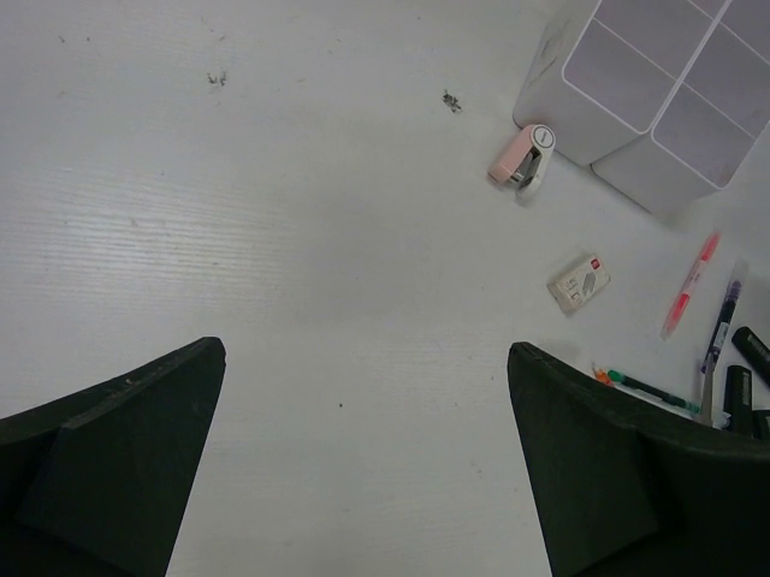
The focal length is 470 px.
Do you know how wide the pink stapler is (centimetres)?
3.7
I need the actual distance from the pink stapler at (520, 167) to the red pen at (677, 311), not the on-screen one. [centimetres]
22.1
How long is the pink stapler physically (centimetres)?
5.9
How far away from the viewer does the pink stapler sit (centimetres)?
40.4
